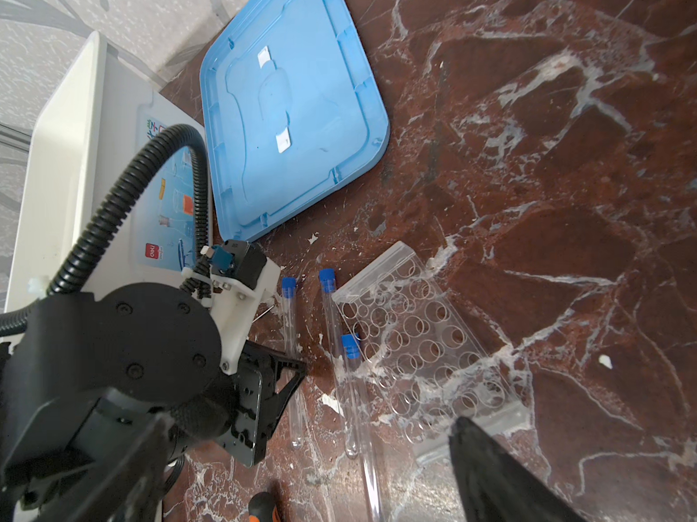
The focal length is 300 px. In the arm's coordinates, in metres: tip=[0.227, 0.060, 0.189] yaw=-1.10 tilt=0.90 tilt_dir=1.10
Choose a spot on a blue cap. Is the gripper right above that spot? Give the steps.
Blue cap: at (349, 340)
Going straight down, the gripper lands at: (438, 369)
Gap right in the picture ≈ -0.074 m
Gap up in the picture ≈ 0.021 m
Picture right, in the arm's axes = (cos(yaw), sin(yaw)) = (cos(-1.10), sin(-1.10)) = (0.454, -0.891)
Picture up, in the arm's axes = (-sin(yaw), cos(yaw)) = (0.891, 0.454)
Move = gap right * picture right + gap up * picture up = -0.074 * (0.454, -0.891) + 0.021 * (0.891, 0.454) = (-0.015, 0.075) m
Goal = tip + move = (0.227, 0.060) + (-0.015, 0.075) = (0.212, 0.135) m
Distance to move = sqrt((-0.015)^2 + 0.075^2) = 0.076 m
Lined up (within 0.02 m)? 0.076 >= 0.02, so no
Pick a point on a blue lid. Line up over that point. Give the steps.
Blue lid: at (296, 124)
Going straight down, the gripper lands at: (438, 369)
Gap right in the picture ≈ -0.136 m
Gap up in the picture ≈ 0.258 m
Picture right, in the arm's axes = (cos(yaw), sin(yaw)) = (cos(-1.10), sin(-1.10)) = (0.454, -0.891)
Picture up, in the arm's axes = (-sin(yaw), cos(yaw)) = (0.891, 0.454)
Move = gap right * picture right + gap up * picture up = -0.136 * (0.454, -0.891) + 0.258 * (0.891, 0.454) = (0.168, 0.238) m
Goal = tip + move = (0.227, 0.060) + (0.168, 0.238) = (0.395, 0.298) m
Distance to move = sqrt(0.168^2 + 0.238^2) = 0.291 m
Lined up before the move (within 0.02 m)? 0.291 >= 0.02, so no
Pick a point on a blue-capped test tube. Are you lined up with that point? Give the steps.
Blue-capped test tube: at (287, 284)
Going straight down, the gripper lands at: (438, 369)
Gap right in the picture ≈ -0.155 m
Gap up in the picture ≈ 0.077 m
Picture right, in the arm's axes = (cos(yaw), sin(yaw)) = (cos(-1.10), sin(-1.10)) = (0.454, -0.891)
Picture up, in the arm's axes = (-sin(yaw), cos(yaw)) = (0.891, 0.454)
Move = gap right * picture right + gap up * picture up = -0.155 * (0.454, -0.891) + 0.077 * (0.891, 0.454) = (-0.002, 0.173) m
Goal = tip + move = (0.227, 0.060) + (-0.002, 0.173) = (0.225, 0.233) m
Distance to move = sqrt((-0.002)^2 + 0.173^2) = 0.173 m
Lined up (within 0.02 m)? 0.173 >= 0.02, so no
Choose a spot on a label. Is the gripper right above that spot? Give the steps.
Label: at (163, 212)
Going straight down, the gripper lands at: (438, 369)
Gap right in the picture ≈ -0.278 m
Gap up in the picture ≈ 0.159 m
Picture right, in the arm's axes = (cos(yaw), sin(yaw)) = (cos(-1.10), sin(-1.10)) = (0.454, -0.891)
Picture up, in the arm's axes = (-sin(yaw), cos(yaw)) = (0.891, 0.454)
Move = gap right * picture right + gap up * picture up = -0.278 * (0.454, -0.891) + 0.159 * (0.891, 0.454) = (0.015, 0.320) m
Goal = tip + move = (0.227, 0.060) + (0.015, 0.320) = (0.242, 0.380) m
Distance to move = sqrt(0.015^2 + 0.320^2) = 0.320 m
Lined up (within 0.02 m)? 0.320 >= 0.02, so no
